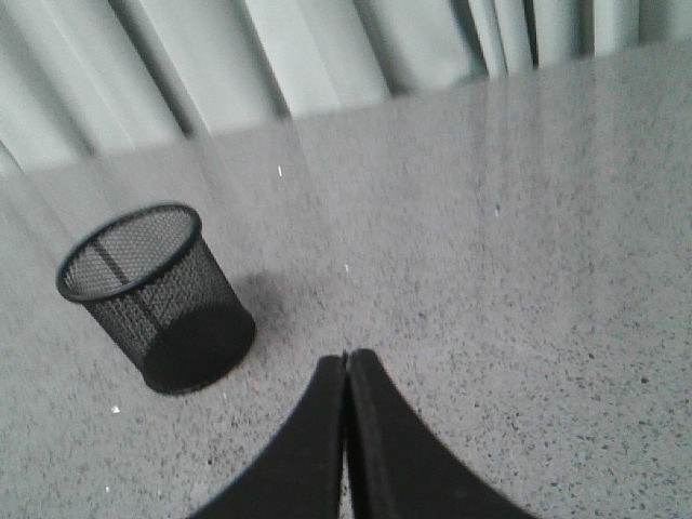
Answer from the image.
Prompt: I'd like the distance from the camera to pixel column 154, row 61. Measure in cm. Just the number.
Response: 66.3

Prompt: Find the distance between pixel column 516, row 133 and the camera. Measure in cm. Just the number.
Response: 48.2

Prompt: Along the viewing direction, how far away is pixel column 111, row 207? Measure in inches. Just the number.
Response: 23.4

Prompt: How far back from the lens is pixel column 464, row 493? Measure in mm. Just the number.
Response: 64

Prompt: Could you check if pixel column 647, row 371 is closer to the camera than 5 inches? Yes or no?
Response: No.

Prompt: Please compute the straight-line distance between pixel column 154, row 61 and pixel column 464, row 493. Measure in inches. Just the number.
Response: 27.7

